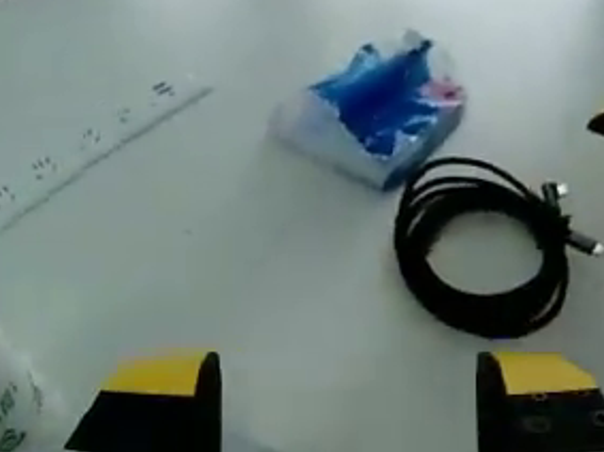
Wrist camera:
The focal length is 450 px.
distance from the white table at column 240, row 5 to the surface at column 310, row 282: 0.371 m
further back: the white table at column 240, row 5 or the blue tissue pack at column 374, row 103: the white table
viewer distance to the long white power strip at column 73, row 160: 0.325 m
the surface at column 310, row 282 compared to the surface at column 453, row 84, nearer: the surface at column 310, row 282
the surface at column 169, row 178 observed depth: 0.304 m
